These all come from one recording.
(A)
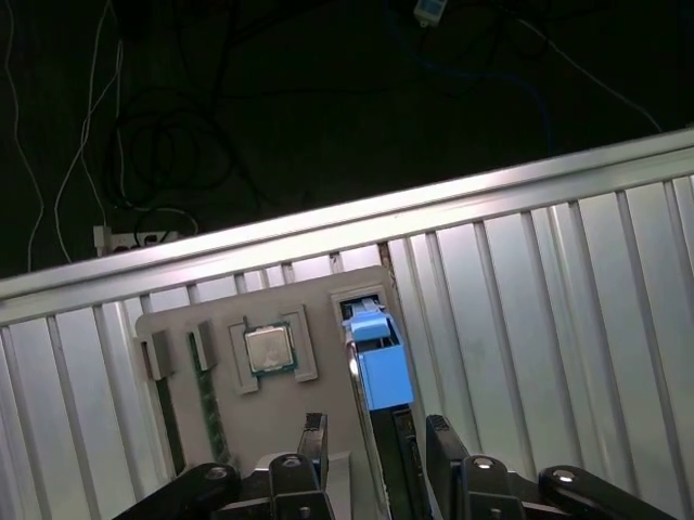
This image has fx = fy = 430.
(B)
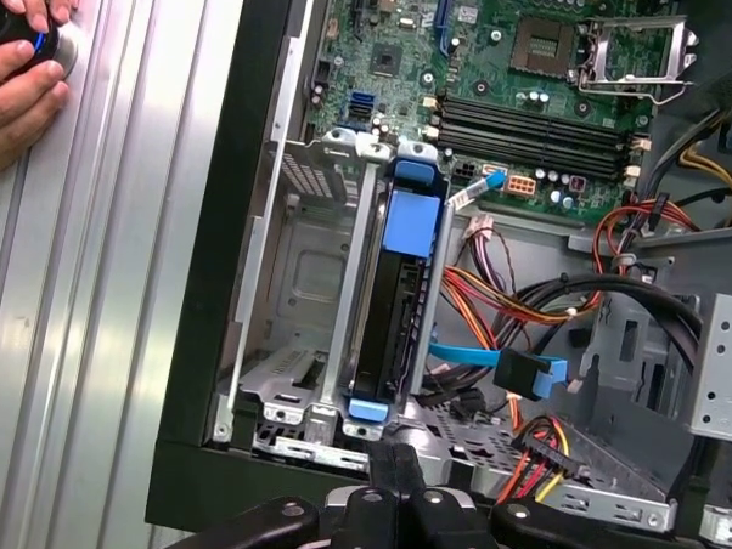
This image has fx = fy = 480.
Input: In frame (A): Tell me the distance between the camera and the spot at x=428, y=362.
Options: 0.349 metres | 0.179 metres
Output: 0.349 metres
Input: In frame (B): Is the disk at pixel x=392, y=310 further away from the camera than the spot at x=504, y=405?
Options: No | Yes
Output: No
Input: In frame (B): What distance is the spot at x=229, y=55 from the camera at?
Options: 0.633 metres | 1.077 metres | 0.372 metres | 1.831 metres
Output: 0.372 metres
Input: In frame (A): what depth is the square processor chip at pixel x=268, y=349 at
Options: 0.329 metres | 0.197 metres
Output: 0.329 metres
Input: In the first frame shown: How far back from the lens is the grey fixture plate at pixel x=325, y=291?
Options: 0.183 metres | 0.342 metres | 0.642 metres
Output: 0.342 metres
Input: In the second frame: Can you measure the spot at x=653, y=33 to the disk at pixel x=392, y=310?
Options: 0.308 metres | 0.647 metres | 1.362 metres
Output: 0.308 metres
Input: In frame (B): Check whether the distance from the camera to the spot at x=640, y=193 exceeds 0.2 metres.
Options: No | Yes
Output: Yes
